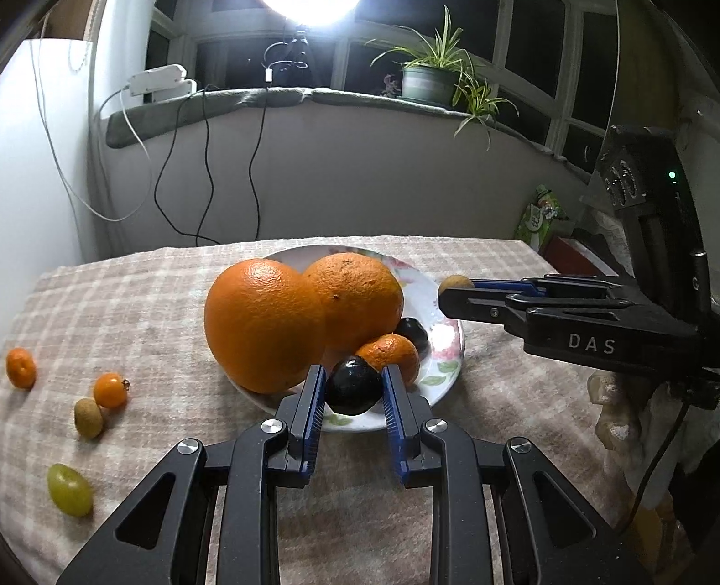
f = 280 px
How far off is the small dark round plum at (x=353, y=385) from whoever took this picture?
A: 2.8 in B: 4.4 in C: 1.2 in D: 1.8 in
B
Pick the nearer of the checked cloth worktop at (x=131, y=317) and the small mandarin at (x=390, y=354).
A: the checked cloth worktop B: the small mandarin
B
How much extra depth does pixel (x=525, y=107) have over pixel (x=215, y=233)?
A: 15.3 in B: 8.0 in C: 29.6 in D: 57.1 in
C
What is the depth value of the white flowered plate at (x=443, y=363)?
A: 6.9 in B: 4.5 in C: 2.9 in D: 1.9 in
A
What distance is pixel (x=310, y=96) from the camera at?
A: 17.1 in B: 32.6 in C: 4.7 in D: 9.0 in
A
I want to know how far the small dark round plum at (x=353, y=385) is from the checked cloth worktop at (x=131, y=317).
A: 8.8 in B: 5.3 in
A
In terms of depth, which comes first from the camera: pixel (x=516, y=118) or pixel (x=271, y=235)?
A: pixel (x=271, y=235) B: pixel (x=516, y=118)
A
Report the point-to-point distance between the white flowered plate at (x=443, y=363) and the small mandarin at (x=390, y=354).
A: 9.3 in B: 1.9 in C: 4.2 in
B
